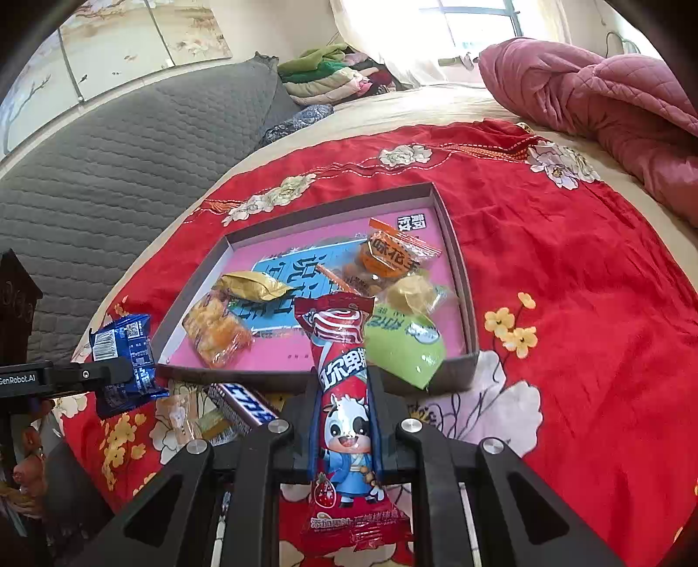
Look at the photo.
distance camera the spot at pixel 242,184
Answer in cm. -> Approximately 59.9 cm.
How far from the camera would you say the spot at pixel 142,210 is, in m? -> Depth: 0.613 m.
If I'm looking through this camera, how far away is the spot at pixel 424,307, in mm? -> Around 155 mm.
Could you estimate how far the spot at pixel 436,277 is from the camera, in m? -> About 0.206 m.
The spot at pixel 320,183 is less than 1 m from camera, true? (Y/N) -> Y
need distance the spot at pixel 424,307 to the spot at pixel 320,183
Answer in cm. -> roughly 34.2 cm
